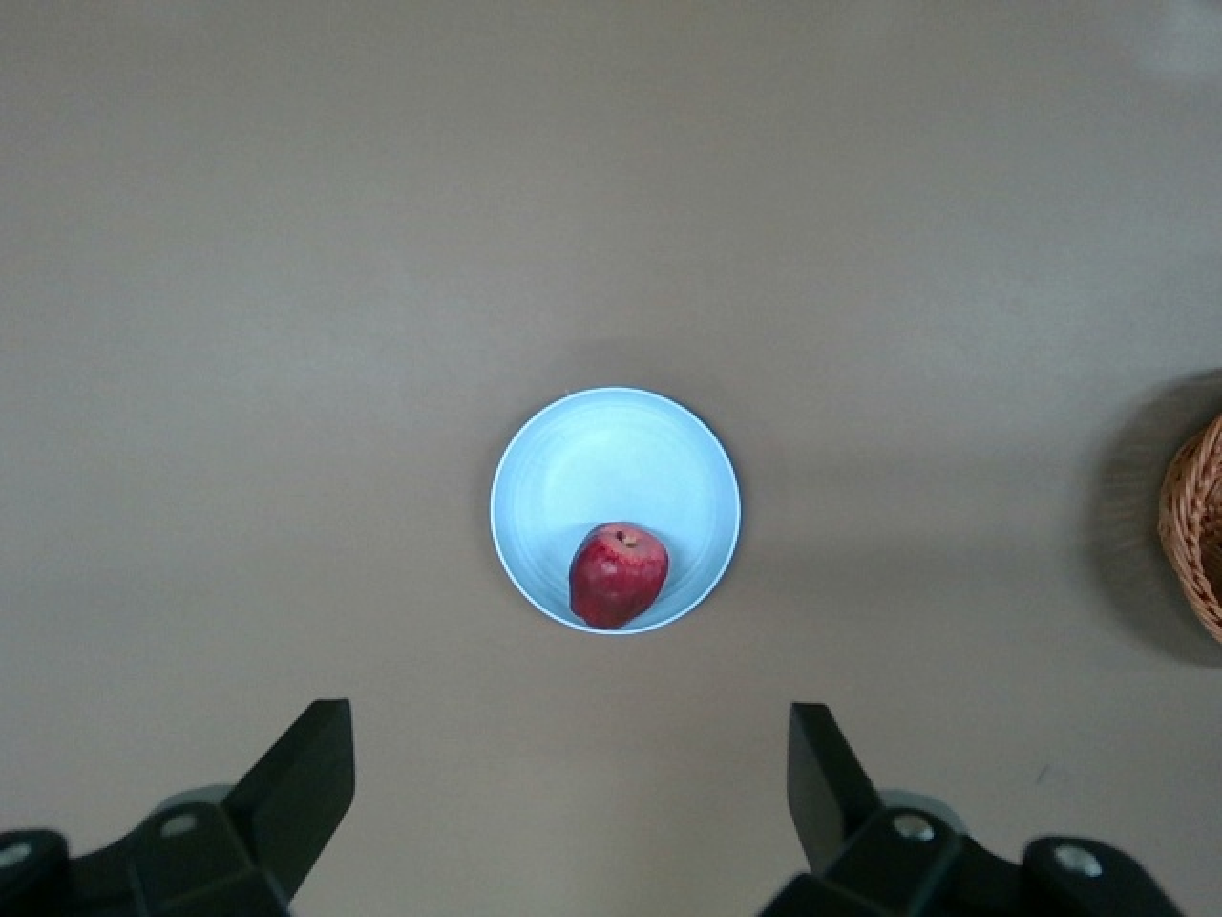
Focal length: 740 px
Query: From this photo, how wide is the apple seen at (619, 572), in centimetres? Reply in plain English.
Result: The true width of the apple seen at (619, 572) is 7 centimeters.
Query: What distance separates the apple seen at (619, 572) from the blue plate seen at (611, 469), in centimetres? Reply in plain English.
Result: The distance from the apple seen at (619, 572) to the blue plate seen at (611, 469) is 9 centimeters.
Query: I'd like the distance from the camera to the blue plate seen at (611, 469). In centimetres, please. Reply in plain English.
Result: The camera sees the blue plate seen at (611, 469) at a depth of 61 centimeters.
